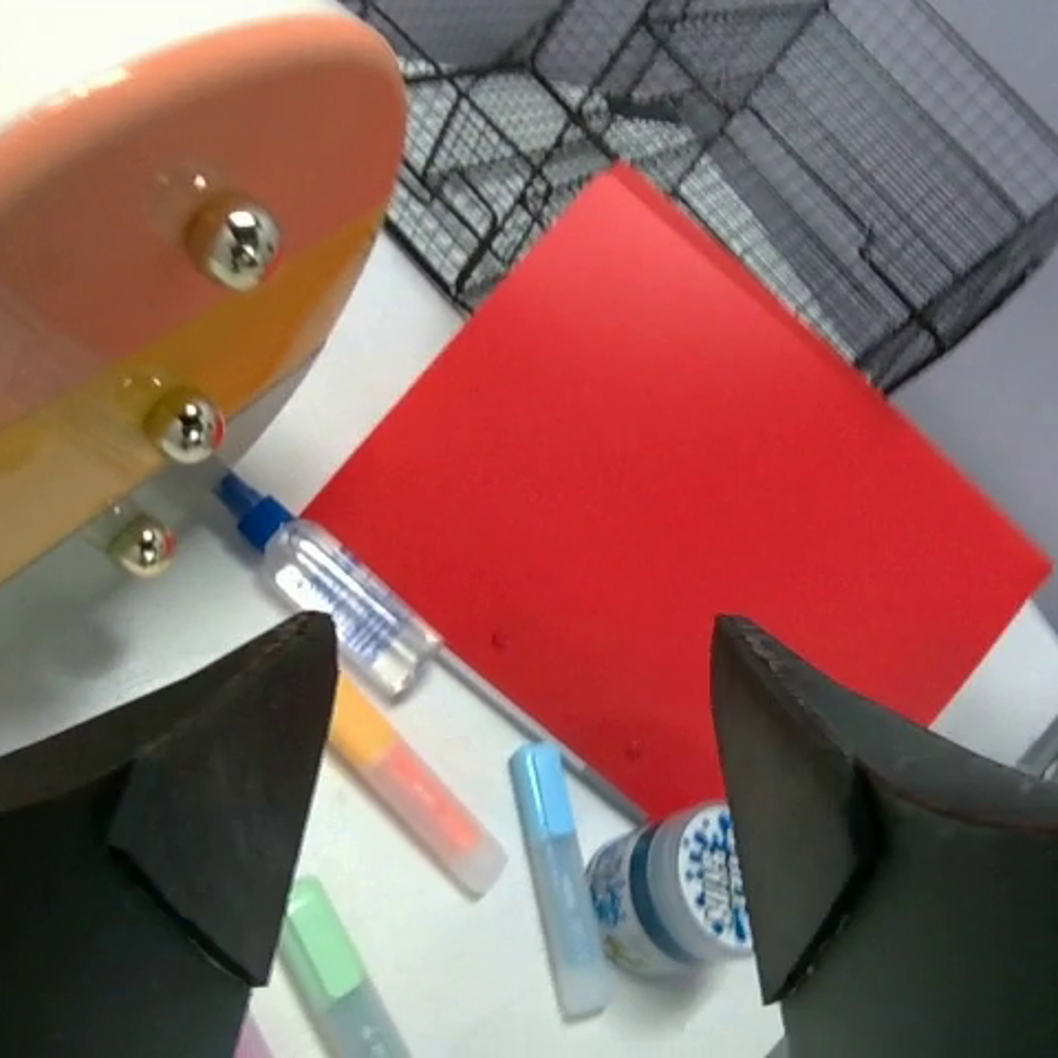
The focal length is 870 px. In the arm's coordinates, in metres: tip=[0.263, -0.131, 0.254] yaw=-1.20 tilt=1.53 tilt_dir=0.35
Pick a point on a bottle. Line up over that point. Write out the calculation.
Bottle: at (386, 644)
Going straight down, the gripper lands at: (200, 920)
Error right in the picture ≈ 0.050 m
Error up in the picture ≈ 0.124 m
Picture right, in the arm's axes = (cos(yaw), sin(yaw)) = (cos(-1.20), sin(-1.20)) = (0.362, -0.932)
Picture up, in the arm's axes = (-sin(yaw), cos(yaw)) = (0.932, 0.362)
Move = error right · picture right + error up · picture up = 0.050 · (0.362, -0.932) + 0.124 · (0.932, 0.362) = (0.134, -0.002) m
Goal = tip + move = (0.263, -0.131) + (0.134, -0.002) = (0.397, -0.133) m
Distance to move = √(0.134² + (-0.002)²) = 0.134 m
Lined up before moving (within 0.02 m)? 0.134 ≥ 0.02, so no
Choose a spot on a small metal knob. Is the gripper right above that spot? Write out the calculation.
Small metal knob: at (181, 424)
Going straight down, the gripper lands at: (200, 920)
Error right in the picture ≈ -0.063 m
Error up in the picture ≈ 0.105 m
Picture right, in the arm's axes = (cos(yaw), sin(yaw)) = (cos(-1.20), sin(-1.20)) = (0.362, -0.932)
Picture up, in the arm's axes = (-sin(yaw), cos(yaw)) = (0.932, 0.362)
Move = error right · picture right + error up · picture up = -0.063 · (0.362, -0.932) + 0.105 · (0.932, 0.362) = (0.075, 0.097) m
Goal = tip + move = (0.263, -0.131) + (0.075, 0.097) = (0.338, -0.034) m
Distance to move = √(0.075² + 0.097²) = 0.123 m
Lined up (within 0.02 m)? 0.123 ≥ 0.02, so no
